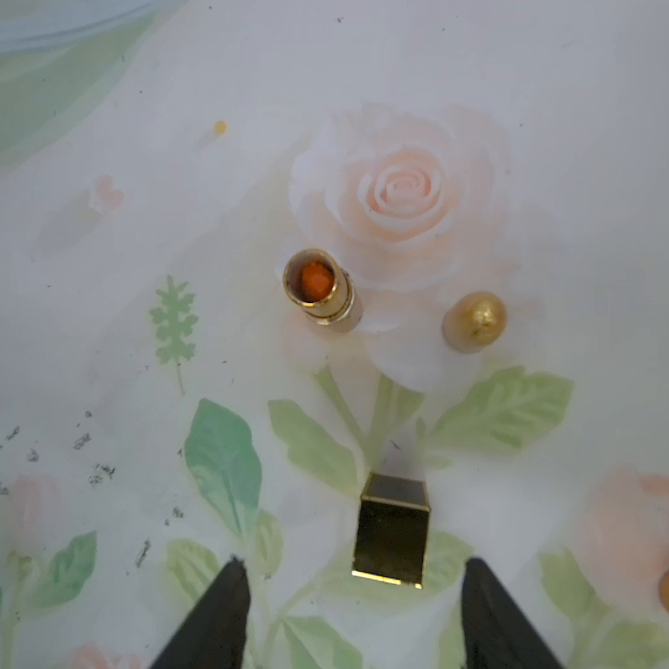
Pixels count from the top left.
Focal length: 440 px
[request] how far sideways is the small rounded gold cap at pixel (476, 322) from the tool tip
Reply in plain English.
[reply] For the small rounded gold cap at pixel (476, 322): 0.038 m right.
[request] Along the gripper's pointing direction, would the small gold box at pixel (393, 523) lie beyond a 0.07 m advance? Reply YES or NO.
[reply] NO
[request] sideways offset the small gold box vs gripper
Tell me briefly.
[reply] 0.011 m right, more or less.
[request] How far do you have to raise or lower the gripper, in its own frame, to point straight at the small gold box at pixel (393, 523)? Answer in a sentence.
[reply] The up/down offset of the small gold box at pixel (393, 523) from the tool axis, in the tool frame, is 0.024 m down.
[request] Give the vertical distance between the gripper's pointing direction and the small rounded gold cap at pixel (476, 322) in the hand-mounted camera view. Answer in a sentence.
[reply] The small rounded gold cap at pixel (476, 322) is 0.026 m up.
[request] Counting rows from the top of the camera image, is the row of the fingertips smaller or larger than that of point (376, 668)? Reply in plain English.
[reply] The row number is smaller for the fingertips.
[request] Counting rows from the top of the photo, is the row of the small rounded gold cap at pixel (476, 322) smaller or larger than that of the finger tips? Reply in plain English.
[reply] The row number is smaller for the small rounded gold cap at pixel (476, 322).
